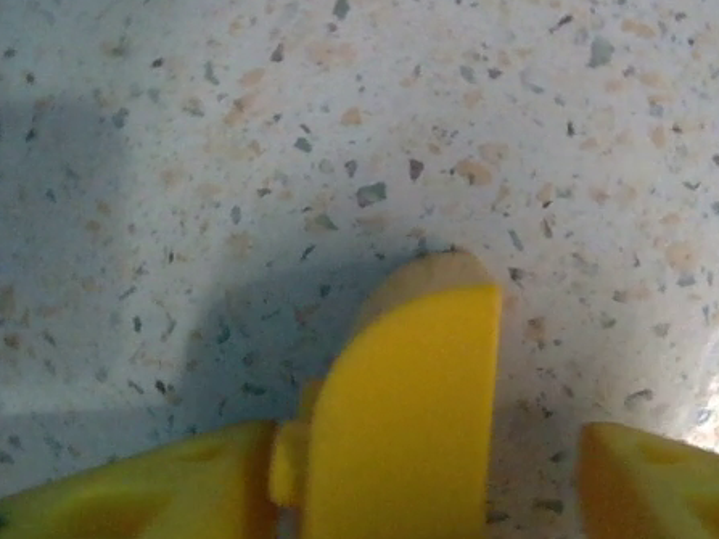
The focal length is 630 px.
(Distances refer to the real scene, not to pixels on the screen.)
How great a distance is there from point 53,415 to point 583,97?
96 mm

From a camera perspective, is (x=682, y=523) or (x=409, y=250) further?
(x=409, y=250)

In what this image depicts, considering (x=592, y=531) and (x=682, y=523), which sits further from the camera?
(x=592, y=531)

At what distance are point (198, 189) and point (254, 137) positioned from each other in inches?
0.46

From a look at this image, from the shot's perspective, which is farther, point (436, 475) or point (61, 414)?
point (61, 414)

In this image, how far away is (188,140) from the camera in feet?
0.317

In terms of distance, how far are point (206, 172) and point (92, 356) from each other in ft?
0.113

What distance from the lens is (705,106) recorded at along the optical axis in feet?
0.287

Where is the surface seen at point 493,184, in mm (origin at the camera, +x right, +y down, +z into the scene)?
(20, -13, 93)

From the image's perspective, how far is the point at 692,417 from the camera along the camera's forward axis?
9.5cm

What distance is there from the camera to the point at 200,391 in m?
0.102

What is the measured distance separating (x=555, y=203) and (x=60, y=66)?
0.078 meters

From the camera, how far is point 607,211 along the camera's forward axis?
0.300 feet

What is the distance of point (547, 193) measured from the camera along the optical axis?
9.2 cm

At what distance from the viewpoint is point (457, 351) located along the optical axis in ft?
0.216

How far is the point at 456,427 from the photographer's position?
0.068m

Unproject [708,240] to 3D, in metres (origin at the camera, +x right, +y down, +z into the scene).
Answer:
(0.053, -0.004, 0.090)

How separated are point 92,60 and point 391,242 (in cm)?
5.3

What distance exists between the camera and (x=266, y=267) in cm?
9.8

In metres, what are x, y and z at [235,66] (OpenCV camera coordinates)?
(-0.019, -0.031, 0.094)

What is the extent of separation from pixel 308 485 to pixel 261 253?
3.8 centimetres
